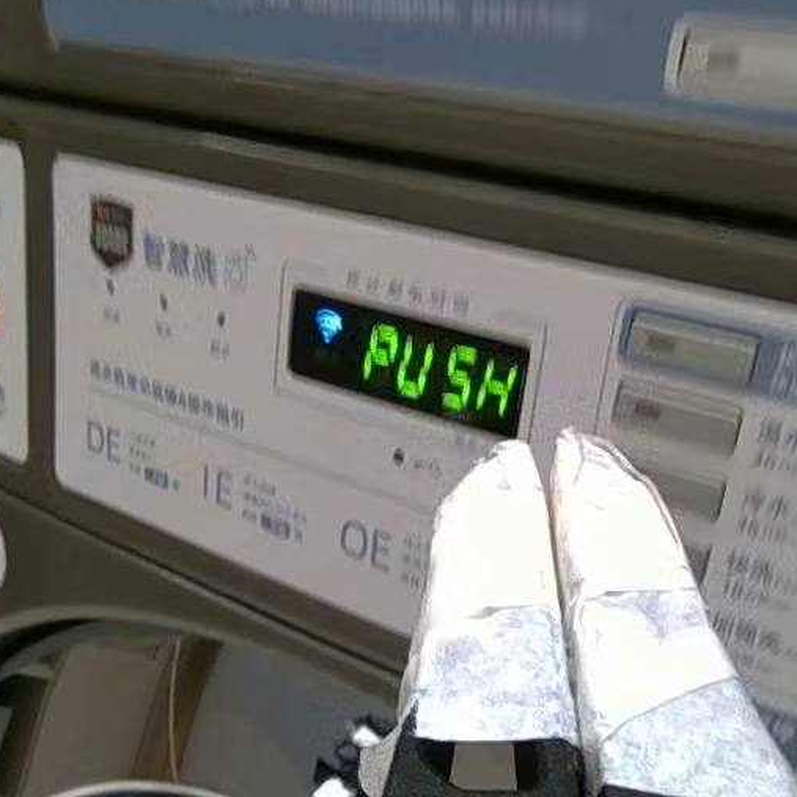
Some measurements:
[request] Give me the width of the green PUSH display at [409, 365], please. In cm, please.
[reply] Roughly 2.3 cm.
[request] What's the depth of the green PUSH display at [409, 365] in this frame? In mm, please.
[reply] It's about 262 mm away.
